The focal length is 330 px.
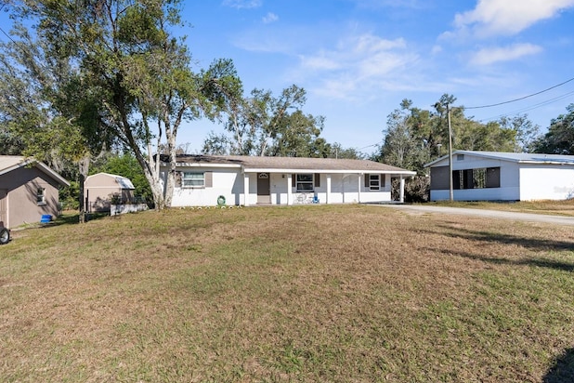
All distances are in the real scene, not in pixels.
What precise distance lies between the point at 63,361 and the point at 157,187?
48.9 feet

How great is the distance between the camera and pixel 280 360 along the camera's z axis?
10.9ft

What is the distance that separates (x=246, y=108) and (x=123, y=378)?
16.8 meters

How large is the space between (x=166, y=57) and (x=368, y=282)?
49.5 ft

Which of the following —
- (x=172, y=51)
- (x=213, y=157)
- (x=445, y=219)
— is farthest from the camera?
(x=213, y=157)

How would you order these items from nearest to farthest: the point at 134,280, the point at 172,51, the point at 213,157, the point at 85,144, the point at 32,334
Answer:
1. the point at 32,334
2. the point at 134,280
3. the point at 85,144
4. the point at 172,51
5. the point at 213,157

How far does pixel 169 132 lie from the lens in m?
18.3

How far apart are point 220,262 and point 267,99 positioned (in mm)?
30370

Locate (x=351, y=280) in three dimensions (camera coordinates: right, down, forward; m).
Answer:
(1.01, 1.38, 5.14)

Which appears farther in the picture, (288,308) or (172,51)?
(172,51)

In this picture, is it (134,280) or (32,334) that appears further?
(134,280)

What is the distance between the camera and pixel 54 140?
13.4 metres

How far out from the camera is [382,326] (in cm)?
375

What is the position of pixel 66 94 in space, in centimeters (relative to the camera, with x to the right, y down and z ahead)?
(-1063, -468, 1599)

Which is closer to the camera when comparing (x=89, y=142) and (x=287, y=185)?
(x=89, y=142)

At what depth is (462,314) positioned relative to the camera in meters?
3.86

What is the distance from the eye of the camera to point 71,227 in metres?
13.6

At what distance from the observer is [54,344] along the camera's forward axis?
384cm

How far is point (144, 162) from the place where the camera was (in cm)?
1742

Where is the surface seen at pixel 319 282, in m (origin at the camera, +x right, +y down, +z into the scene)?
(0.50, 1.41, 5.16)

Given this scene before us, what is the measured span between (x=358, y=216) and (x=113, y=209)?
13.3 metres

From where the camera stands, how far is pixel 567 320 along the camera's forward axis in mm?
3604

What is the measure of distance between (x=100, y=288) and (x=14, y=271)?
3.06 metres
